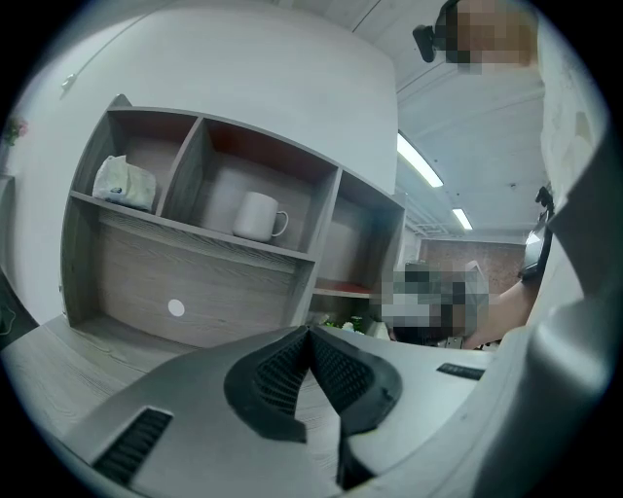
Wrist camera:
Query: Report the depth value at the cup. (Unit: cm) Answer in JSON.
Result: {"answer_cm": 28.3}
